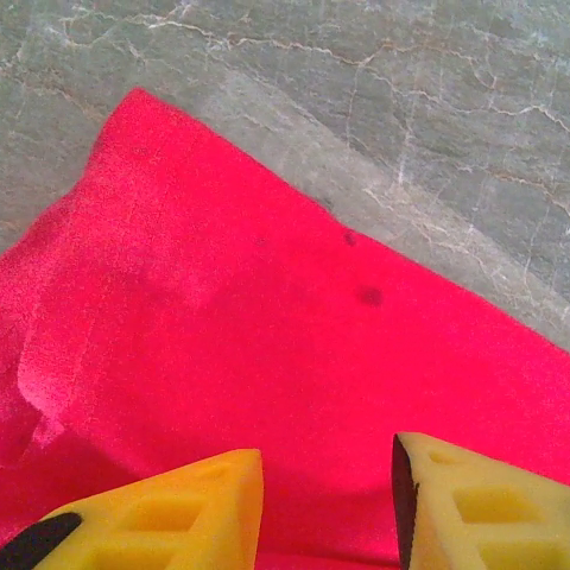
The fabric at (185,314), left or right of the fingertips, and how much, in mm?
left: 39
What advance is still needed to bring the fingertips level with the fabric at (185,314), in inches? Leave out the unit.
1.7
